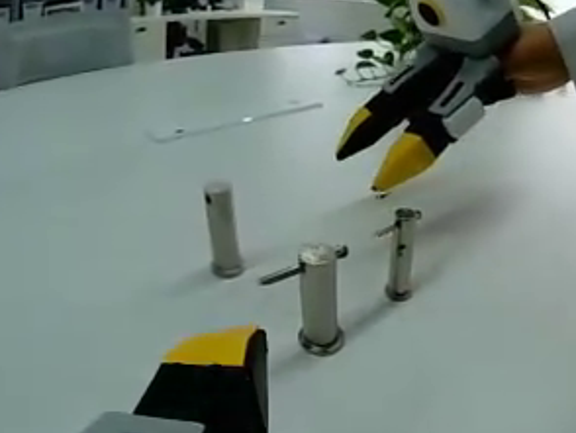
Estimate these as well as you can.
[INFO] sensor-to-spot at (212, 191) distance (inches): 10.5
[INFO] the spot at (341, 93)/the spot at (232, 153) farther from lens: spot at (341, 93)
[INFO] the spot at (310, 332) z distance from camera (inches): 9.0
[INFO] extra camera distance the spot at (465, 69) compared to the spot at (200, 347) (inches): 6.9
